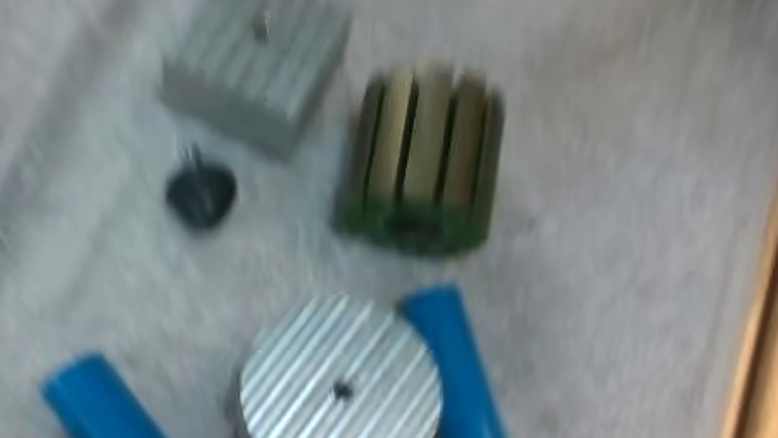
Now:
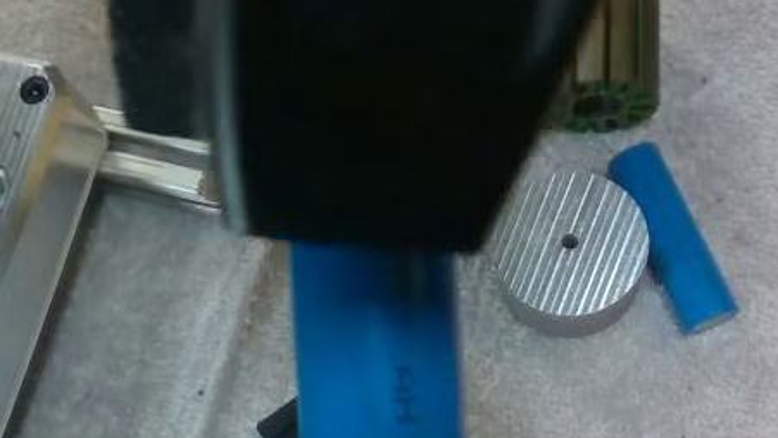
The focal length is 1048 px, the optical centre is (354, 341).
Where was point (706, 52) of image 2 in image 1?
[538, 192]
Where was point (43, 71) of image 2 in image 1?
out of view
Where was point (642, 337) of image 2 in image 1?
out of view
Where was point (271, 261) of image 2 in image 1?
out of view
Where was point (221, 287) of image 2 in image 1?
out of view
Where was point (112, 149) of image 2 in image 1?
out of view
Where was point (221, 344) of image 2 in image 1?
out of view
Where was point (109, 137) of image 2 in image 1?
out of view
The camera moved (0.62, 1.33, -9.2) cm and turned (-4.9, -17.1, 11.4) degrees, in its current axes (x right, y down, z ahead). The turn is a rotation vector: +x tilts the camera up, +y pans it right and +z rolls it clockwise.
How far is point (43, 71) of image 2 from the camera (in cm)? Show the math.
Match in image 1: out of view, so can't triangulate
Depth: about 34.2 cm
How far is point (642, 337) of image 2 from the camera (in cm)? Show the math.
Match in image 1: out of view, so can't triangulate
Depth: about 34.2 cm
